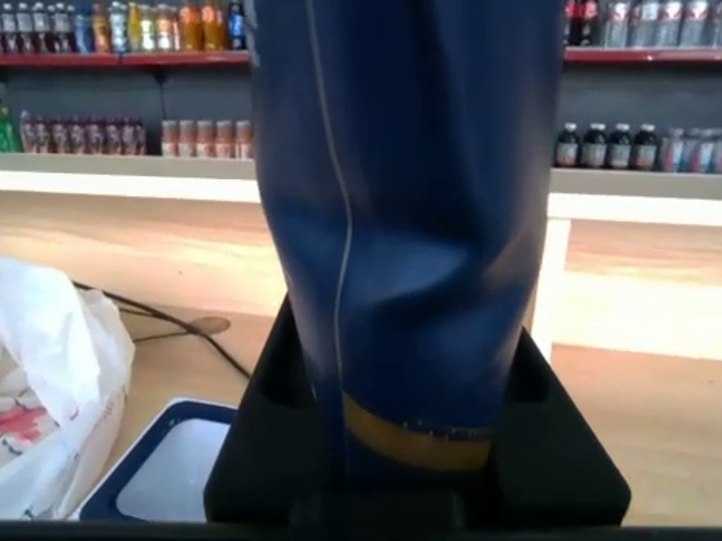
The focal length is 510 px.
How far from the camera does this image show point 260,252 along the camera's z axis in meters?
0.54

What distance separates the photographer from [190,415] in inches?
11.55

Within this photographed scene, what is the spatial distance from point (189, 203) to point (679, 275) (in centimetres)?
47.9

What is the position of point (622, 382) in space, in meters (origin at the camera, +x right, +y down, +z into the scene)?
(0.231, 0.099, 0.448)

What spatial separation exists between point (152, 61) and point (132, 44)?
0.09m

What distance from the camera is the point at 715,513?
1.037 ft

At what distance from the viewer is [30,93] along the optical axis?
5.850 feet

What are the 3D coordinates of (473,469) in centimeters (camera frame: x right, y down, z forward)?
(1.5, 2.7, 6.8)

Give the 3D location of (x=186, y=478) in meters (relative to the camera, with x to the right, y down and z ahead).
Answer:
(-0.090, 0.106, 0.253)

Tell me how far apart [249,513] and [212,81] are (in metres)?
1.81

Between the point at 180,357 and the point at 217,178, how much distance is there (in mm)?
185

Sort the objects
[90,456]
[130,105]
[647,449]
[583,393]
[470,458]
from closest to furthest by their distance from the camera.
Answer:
[470,458]
[90,456]
[647,449]
[583,393]
[130,105]

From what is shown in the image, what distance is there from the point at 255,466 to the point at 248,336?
0.48 metres

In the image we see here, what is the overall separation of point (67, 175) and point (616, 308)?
20.03 inches

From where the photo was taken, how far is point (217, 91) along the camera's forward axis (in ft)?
5.51

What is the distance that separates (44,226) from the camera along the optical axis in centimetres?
58.2

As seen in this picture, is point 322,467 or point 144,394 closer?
point 322,467

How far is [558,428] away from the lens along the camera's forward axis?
0.07 m

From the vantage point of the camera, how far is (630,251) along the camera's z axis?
44.9 cm

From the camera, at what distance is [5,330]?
1.283ft

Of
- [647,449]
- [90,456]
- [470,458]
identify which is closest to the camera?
[470,458]

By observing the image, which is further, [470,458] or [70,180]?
[70,180]

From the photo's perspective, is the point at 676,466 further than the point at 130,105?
No
